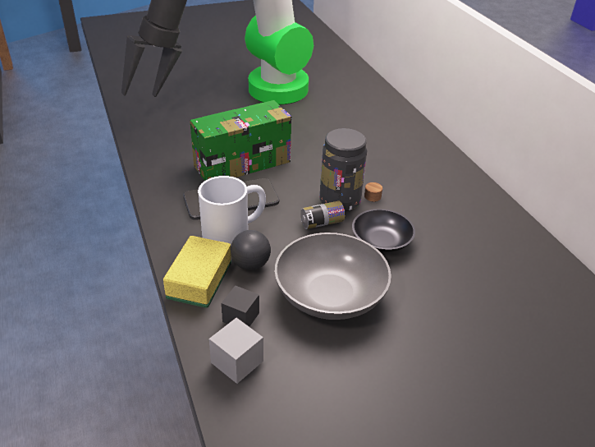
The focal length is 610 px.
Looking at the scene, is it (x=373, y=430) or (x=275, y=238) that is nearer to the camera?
(x=373, y=430)

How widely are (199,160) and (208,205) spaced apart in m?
0.211

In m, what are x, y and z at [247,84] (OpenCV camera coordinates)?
(-0.108, -0.299, 1.316)

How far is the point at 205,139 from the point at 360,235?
28.8cm

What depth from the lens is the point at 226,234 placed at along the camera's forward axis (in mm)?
868

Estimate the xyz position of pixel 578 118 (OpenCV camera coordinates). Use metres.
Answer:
(0.430, -0.160, 0.944)

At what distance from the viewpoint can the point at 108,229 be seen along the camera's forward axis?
2042 mm

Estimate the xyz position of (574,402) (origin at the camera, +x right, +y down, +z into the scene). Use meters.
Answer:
(0.321, 0.207, 0.718)

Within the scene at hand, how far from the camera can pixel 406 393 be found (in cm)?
72.0

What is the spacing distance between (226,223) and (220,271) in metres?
0.069

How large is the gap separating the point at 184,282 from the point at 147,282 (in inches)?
43.73

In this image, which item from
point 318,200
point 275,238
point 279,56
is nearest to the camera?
point 275,238

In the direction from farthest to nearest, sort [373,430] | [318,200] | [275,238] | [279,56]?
[279,56]
[318,200]
[275,238]
[373,430]

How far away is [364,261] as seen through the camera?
2.833ft

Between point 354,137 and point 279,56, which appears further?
point 279,56

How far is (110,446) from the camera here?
1.436 m

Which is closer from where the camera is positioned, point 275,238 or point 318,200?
point 275,238

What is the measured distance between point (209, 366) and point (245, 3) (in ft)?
4.037

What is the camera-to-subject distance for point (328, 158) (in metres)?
0.925

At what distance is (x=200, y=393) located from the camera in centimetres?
71.0

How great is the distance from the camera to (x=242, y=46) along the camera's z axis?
146.8cm

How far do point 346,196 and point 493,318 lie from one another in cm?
28.5

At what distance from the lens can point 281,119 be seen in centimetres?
102.1
